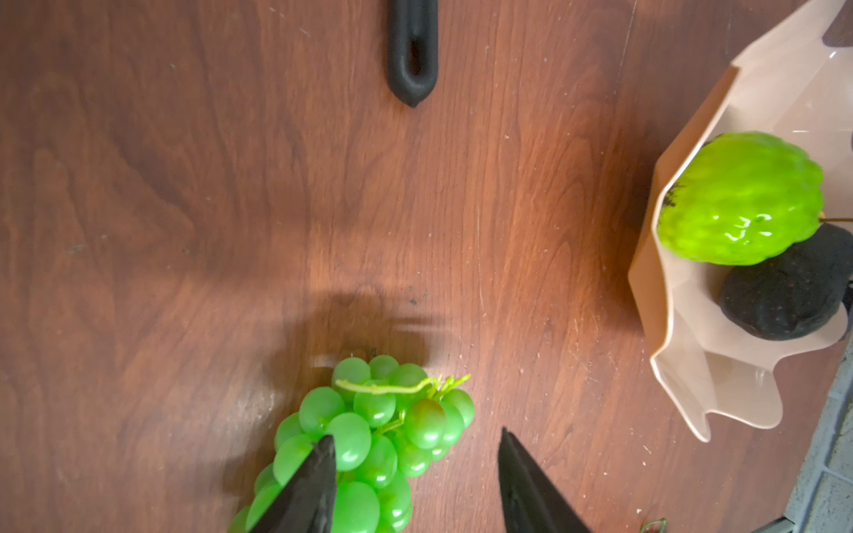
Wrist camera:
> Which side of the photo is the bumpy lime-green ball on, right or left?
Right.
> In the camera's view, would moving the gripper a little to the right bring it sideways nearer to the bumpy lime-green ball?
Yes.
